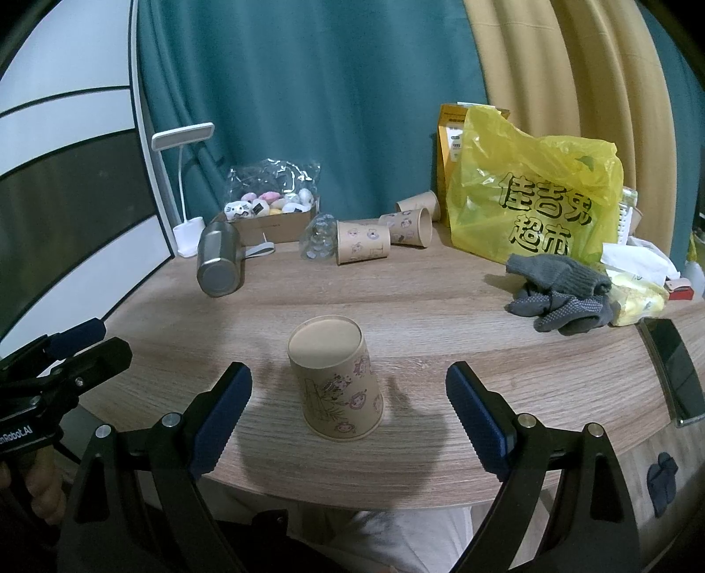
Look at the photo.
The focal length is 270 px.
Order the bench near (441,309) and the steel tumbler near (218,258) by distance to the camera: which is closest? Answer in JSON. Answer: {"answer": "bench"}
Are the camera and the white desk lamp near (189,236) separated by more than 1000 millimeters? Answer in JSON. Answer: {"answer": false}
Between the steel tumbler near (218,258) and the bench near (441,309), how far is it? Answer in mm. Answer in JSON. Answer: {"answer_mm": 321}
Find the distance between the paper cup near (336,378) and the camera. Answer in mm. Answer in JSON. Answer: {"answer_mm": 161}
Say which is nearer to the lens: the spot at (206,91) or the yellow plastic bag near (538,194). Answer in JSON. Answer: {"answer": "yellow plastic bag near (538,194)"}
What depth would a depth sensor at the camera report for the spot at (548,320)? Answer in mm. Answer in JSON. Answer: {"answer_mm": 233}
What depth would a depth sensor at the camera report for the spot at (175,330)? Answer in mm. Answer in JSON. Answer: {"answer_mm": 343}
